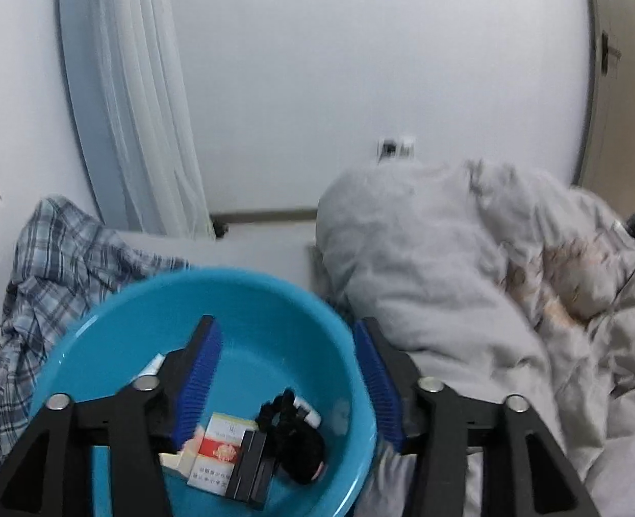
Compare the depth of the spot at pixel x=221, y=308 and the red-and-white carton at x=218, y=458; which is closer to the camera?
The red-and-white carton at x=218, y=458

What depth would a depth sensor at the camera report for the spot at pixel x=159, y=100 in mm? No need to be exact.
698 mm

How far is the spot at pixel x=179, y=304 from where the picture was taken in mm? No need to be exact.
360 mm

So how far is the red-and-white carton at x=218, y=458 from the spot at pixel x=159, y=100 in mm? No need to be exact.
839 mm

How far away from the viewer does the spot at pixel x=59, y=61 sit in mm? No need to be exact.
492 mm

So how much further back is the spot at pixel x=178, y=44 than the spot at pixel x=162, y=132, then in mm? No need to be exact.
244 mm

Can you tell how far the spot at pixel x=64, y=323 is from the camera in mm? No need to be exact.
351 mm

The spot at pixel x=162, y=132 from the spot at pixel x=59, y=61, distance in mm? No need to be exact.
394 mm

